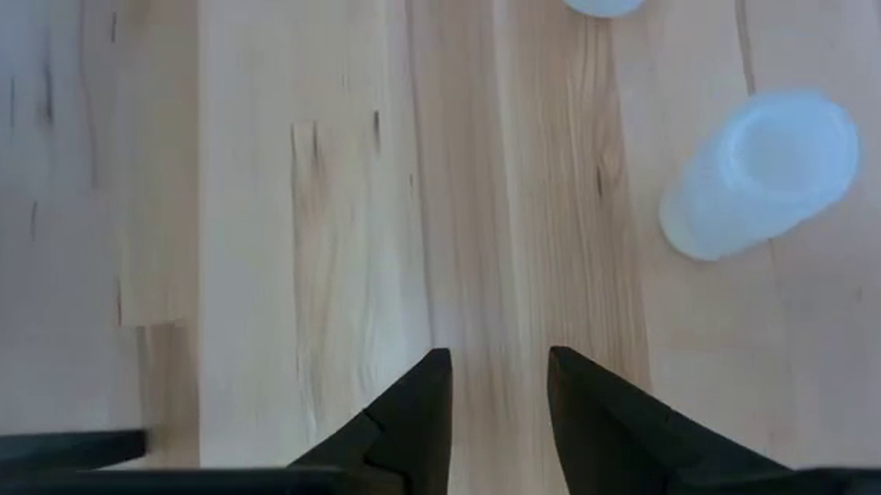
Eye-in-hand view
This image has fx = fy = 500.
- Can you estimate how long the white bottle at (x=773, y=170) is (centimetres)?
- My estimate is 6.2 cm.
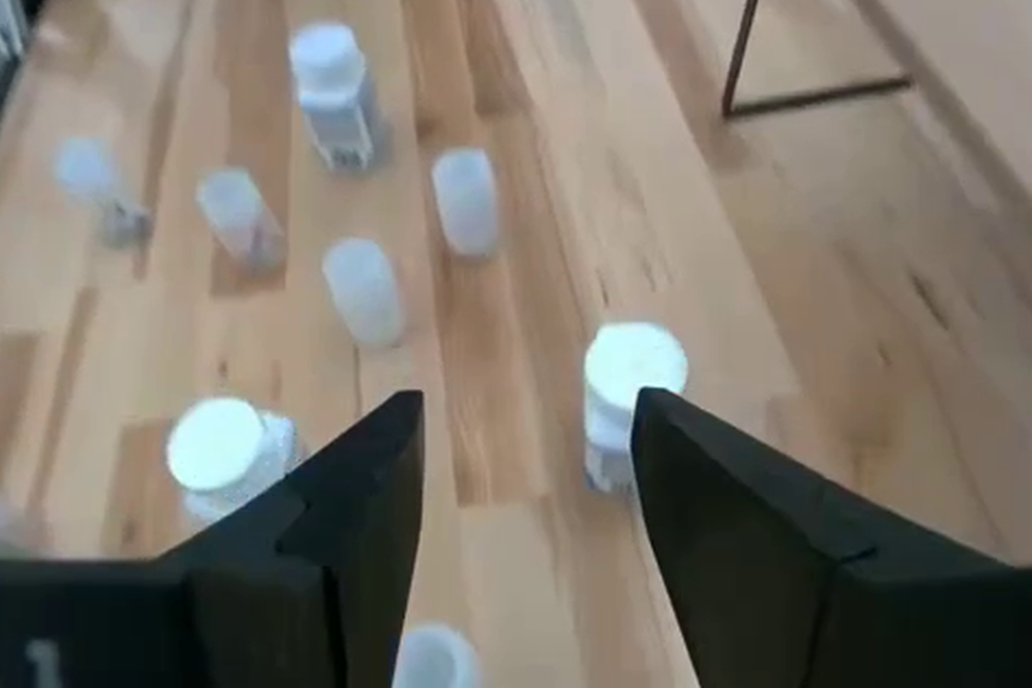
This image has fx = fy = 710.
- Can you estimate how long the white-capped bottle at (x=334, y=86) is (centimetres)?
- My estimate is 9.2 cm.
